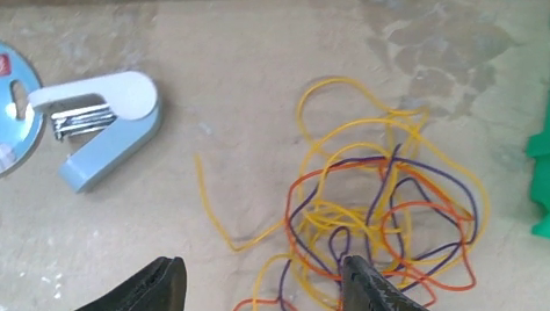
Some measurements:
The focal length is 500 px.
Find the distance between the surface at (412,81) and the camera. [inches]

Roughly 12.3 in

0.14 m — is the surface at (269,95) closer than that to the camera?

No

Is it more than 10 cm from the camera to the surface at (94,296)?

Yes

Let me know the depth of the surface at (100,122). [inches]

Roughly 10.4 in

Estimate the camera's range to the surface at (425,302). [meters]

Roughly 0.295 m

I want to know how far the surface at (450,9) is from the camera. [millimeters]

Roughly 323 mm

